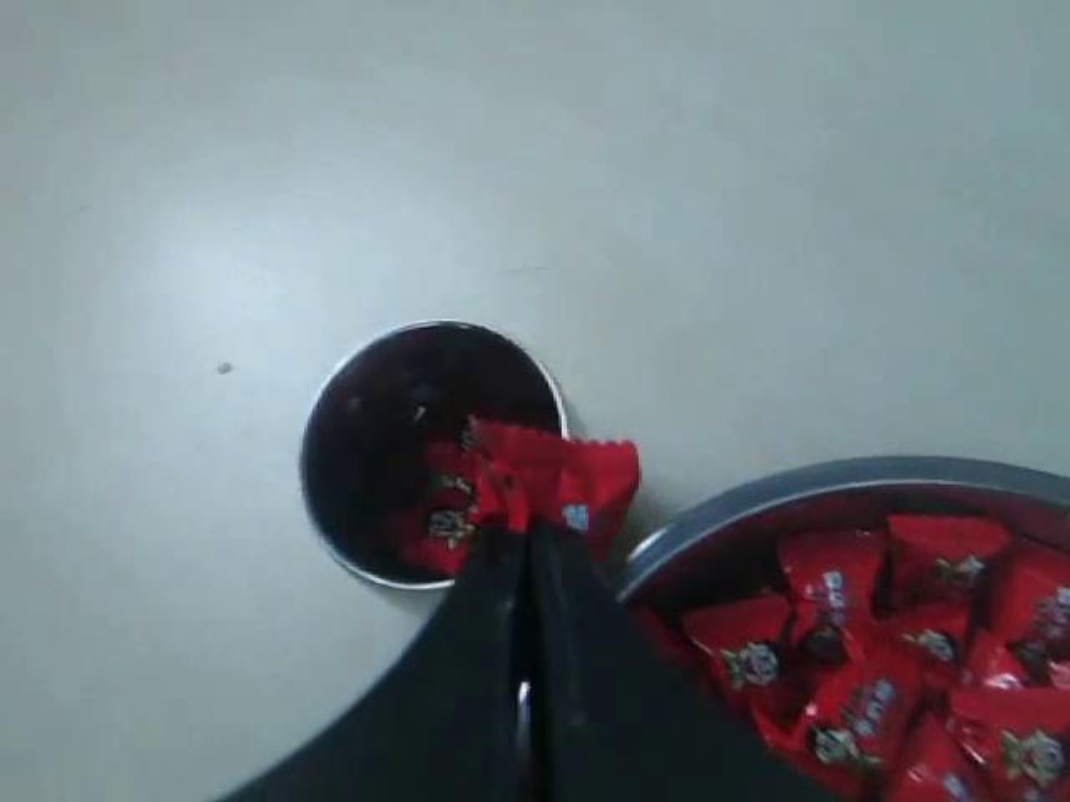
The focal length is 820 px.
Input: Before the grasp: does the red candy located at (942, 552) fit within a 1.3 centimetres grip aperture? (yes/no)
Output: no
